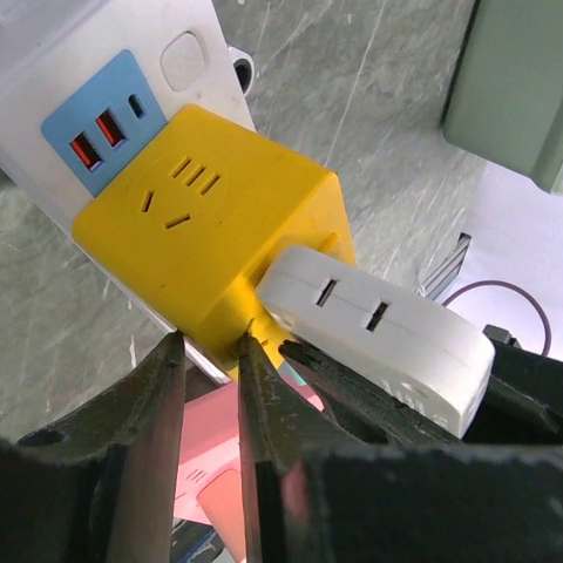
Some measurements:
Q: What's the fingertip-to-target distance if the target is the socket seen at [88, 70], in cm? Digits only.
A: 8.2
Q: What's the fingertip-to-target distance if the target is the raised yellow outlet seen at [205, 223], in cm? Digits only.
A: 3.7
Q: What's the fingertip-to-target distance if the target is the plug seen at [375, 329], in cm? Digits only.
A: 5.6
